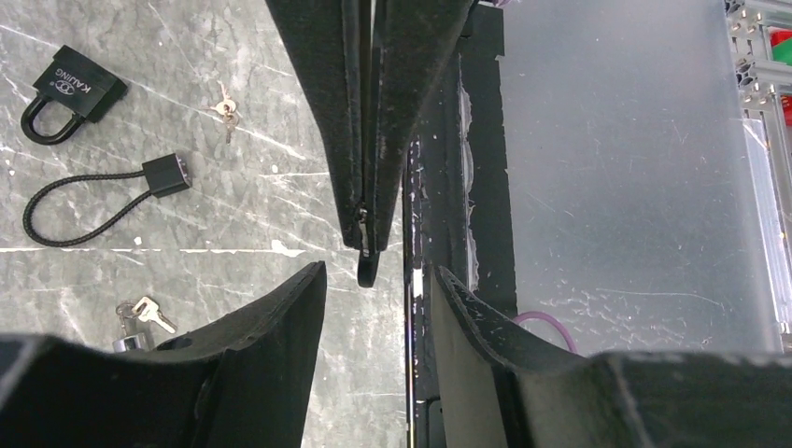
* **the black padlock at 75,83 left/right of gripper:** Left.
* **fingers to the key at 147,308 forward along the gripper's axis:** 8.8 centimetres.
* **gripper advance to level with the black padlock at 75,83:** 24.2 centimetres.
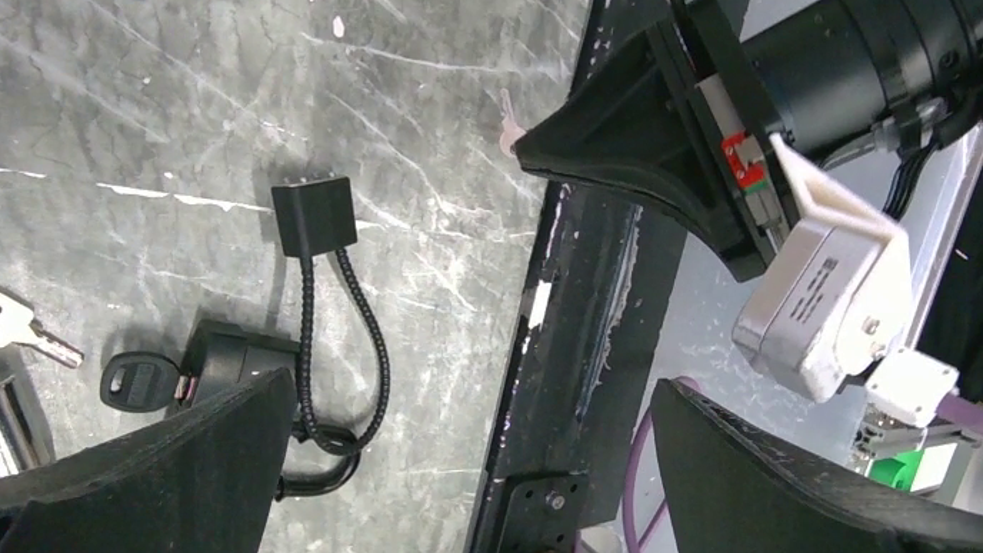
* **the dangling key at 13,327 left/right of gripper:** Left.
* **fingers to the dangling key at 13,327 forward along the gripper's axis:** 6.3 centimetres.
